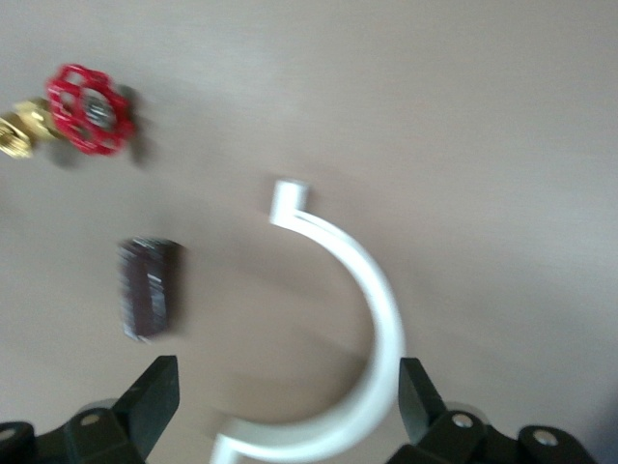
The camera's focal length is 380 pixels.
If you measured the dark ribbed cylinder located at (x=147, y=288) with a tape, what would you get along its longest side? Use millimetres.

I'd guess 68 millimetres.

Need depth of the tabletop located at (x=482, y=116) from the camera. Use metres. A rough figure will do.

Estimated at 0.22 metres.

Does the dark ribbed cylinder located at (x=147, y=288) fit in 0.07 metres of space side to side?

yes

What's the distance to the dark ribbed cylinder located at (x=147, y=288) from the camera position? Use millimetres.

About 243 millimetres.

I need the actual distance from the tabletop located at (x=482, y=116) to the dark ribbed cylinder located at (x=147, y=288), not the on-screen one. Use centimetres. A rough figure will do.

Approximately 23 centimetres.

